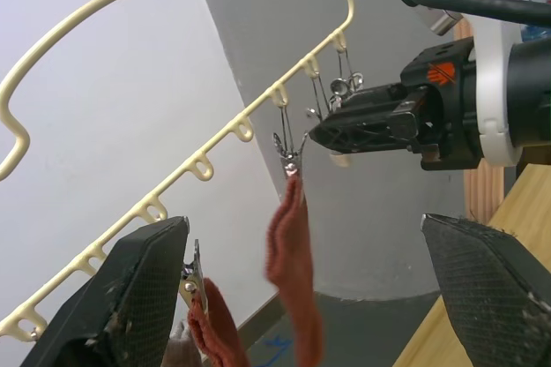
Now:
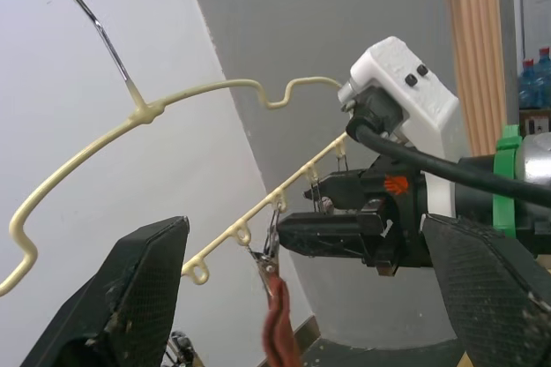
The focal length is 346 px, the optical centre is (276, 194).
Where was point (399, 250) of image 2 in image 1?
moved
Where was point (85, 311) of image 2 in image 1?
on the gripper
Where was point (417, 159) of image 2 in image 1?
moved
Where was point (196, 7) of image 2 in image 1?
out of view
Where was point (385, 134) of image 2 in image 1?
moved
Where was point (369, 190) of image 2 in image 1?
moved
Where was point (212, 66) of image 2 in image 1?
[200, 9]
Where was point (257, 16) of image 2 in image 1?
out of view
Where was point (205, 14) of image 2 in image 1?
out of view
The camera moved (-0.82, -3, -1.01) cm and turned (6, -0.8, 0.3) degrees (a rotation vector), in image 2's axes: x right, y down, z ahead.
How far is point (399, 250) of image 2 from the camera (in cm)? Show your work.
Match in image 1: it moved, so can't triangulate
Estimated depth: about 17.9 cm
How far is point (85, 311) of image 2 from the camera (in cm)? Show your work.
Match in image 1: it moves with the camera, so can't triangulate
Estimated depth: about 6.1 cm
